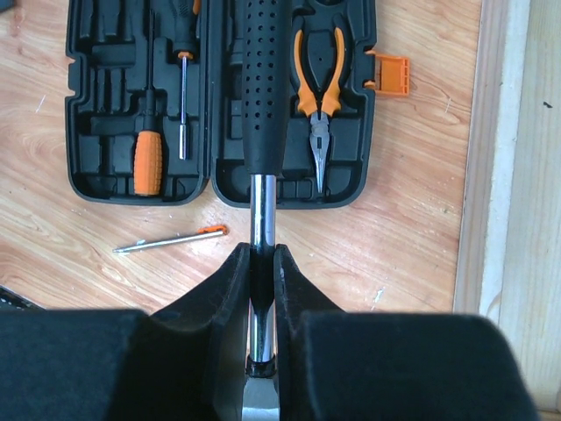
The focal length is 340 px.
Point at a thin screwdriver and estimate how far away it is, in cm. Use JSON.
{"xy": [149, 142], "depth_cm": 33.1}
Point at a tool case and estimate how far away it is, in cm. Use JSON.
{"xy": [108, 30], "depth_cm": 34.1}
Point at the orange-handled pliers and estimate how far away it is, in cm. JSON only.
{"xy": [308, 105], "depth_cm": 31.4}
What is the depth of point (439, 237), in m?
0.326
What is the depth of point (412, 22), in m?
0.326
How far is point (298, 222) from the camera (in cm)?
34.4
